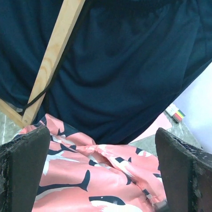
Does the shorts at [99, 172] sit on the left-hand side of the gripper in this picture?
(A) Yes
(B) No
(A)
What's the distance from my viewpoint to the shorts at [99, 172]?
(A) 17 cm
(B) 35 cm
(B)
